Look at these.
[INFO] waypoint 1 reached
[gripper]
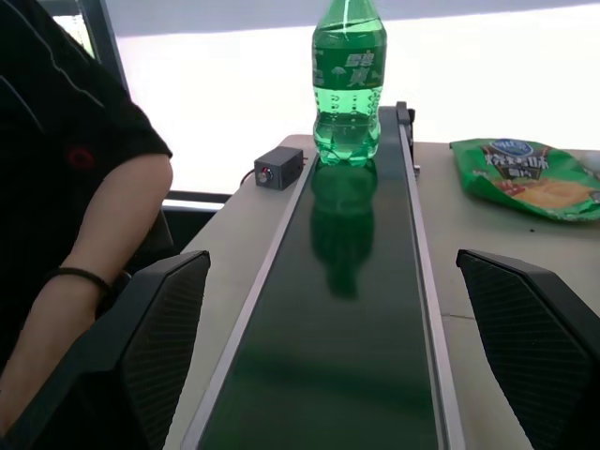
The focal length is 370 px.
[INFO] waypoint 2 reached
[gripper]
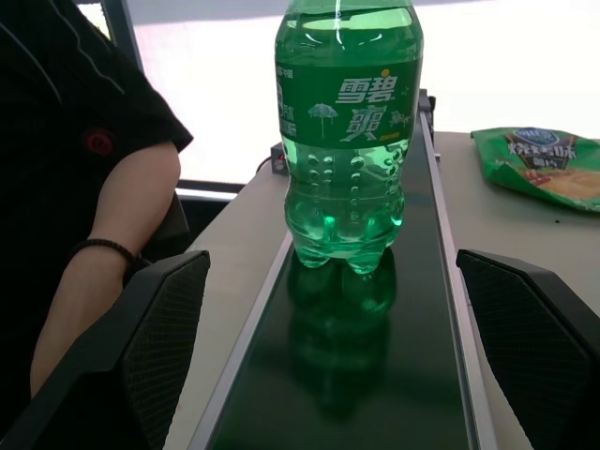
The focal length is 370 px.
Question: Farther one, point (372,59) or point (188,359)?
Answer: point (372,59)

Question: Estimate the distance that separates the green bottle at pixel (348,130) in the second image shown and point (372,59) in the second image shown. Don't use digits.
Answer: twenty-seven millimetres

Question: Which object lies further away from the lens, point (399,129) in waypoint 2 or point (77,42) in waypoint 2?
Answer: point (77,42) in waypoint 2

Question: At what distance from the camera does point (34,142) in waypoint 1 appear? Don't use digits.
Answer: four hundred four millimetres

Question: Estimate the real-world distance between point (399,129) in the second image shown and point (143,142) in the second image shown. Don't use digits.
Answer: four hundred twenty-six millimetres

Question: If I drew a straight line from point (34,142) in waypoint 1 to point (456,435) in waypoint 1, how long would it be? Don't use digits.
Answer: four hundred seventy-five millimetres

